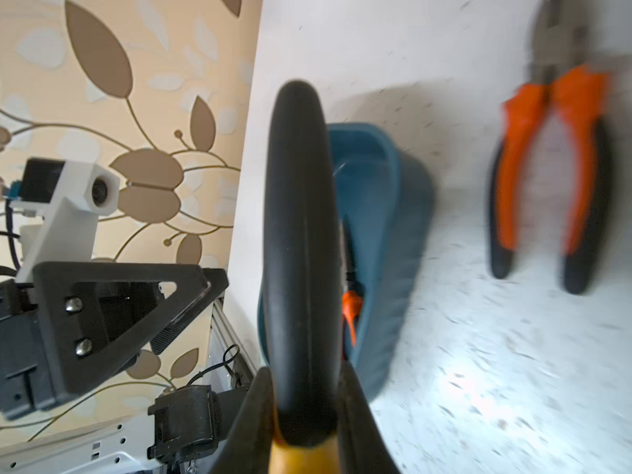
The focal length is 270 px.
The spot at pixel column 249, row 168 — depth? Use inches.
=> It's 20.7 in away.
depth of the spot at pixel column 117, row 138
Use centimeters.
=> Estimated at 50.5 cm.
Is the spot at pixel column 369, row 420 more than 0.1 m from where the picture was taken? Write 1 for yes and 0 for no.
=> 0
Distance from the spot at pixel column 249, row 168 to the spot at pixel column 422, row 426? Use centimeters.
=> Straight line: 46.2 cm.
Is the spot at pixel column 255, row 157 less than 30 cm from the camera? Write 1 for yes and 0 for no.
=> 0
